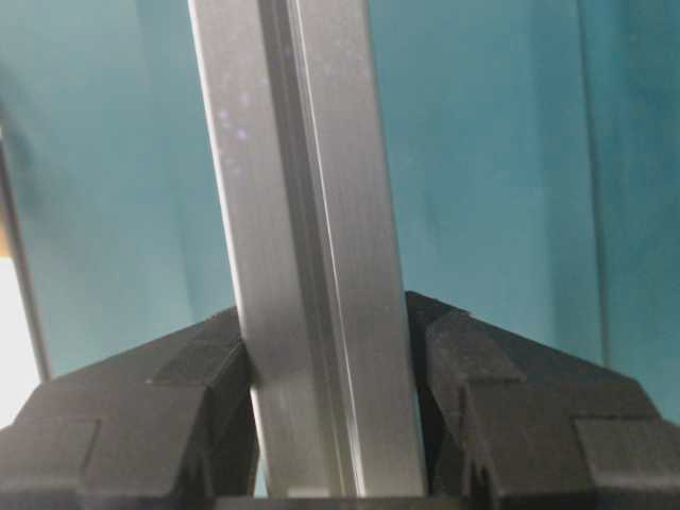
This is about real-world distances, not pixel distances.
distance from point (305, 487) to point (332, 313): 3 centimeters.
camera-to-point (338, 262) distance: 11 centimeters.
which nearer point (104, 336) vs point (243, 117): Point (243, 117).
